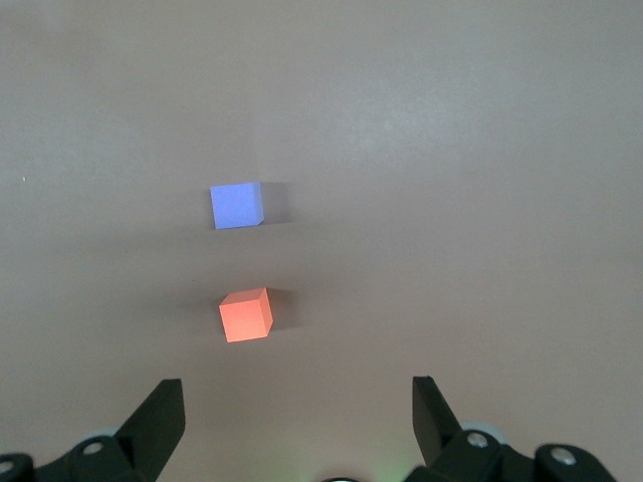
Along the camera's viewing axis, the point at (252, 126) is 580 millimeters out.
Along the camera's viewing axis, the orange block near (245, 314) is 576 millimeters out.
Along the camera's viewing axis, the purple block near (236, 205) is 539 millimeters out.
Along the camera's viewing axis, the point at (488, 353) is 641 millimeters out.
Along the camera's viewing axis, the point at (29, 362) is 670 millimeters out.
Along the camera's viewing axis, the point at (397, 22) is 545 millimeters out.
Between the point at (580, 458) and the point at (61, 404), the nearer to the camera turns out to be the point at (580, 458).
As far as I can tell, the point at (242, 237) is 615 millimeters from the camera.
